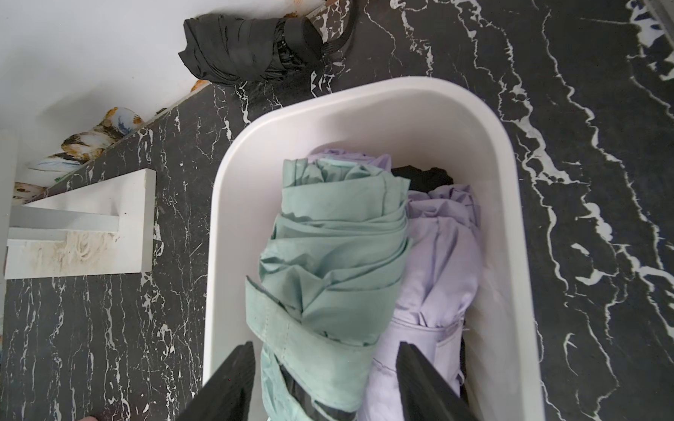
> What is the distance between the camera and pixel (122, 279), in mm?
about 399 millimetres
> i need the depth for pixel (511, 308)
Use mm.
about 102 millimetres
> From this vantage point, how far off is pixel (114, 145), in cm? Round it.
about 45 centimetres
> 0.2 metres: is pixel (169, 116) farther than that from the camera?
yes
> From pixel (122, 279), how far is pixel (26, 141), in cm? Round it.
about 30 centimetres
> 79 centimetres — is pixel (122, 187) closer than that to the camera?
yes
